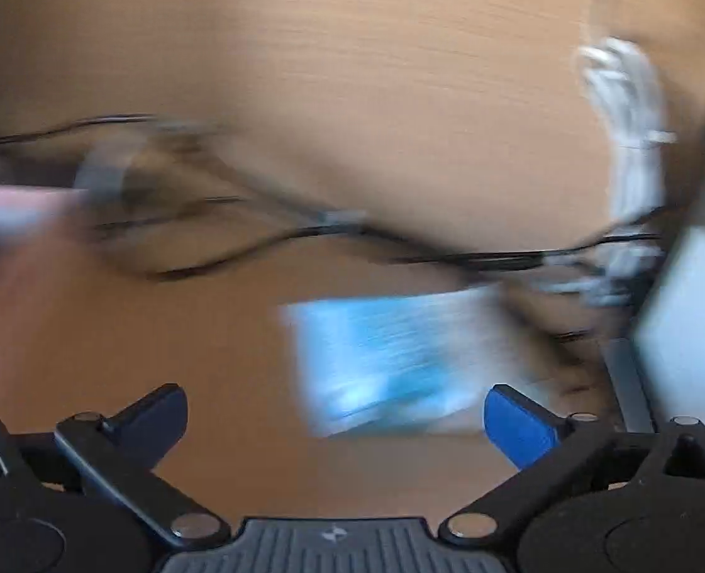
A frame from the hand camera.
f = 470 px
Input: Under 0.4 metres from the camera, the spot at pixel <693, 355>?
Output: yep
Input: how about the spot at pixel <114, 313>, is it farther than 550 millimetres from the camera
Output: nope
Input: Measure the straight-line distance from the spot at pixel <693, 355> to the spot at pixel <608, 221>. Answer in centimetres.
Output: 12.7 centimetres
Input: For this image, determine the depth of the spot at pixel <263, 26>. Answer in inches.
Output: 11.0 inches
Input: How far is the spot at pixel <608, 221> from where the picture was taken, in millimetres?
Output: 303 millimetres
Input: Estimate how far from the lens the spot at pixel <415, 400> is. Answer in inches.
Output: 7.4 inches
